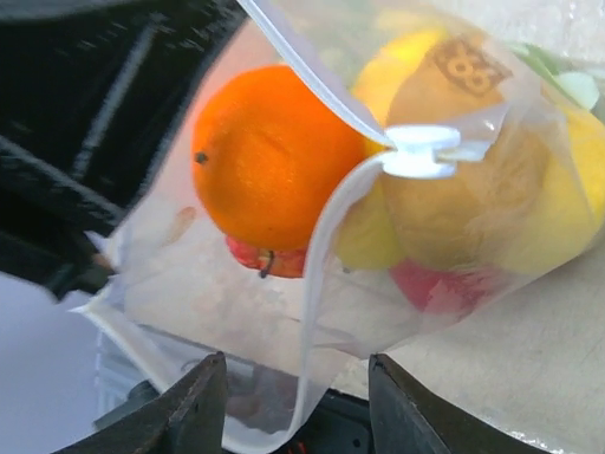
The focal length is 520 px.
If the arm reached for the image centre instead of the food at column 564, row 224, which way would it be off from the food at column 564, row 224, right or left? Answer: left
Scanning the image from left to right, is the food at column 564, row 224 passed before the orange at column 278, row 150? Answer: no
